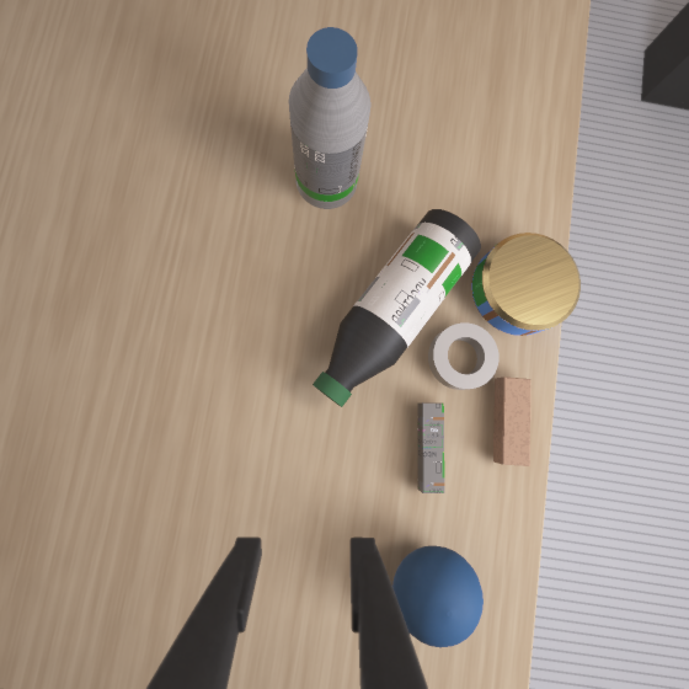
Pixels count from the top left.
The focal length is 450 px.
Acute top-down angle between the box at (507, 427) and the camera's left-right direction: 86°
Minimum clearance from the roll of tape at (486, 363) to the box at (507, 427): 0.8 cm
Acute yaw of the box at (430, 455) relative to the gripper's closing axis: 89°
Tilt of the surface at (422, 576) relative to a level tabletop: 51°
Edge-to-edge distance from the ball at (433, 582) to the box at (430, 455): 3.9 cm
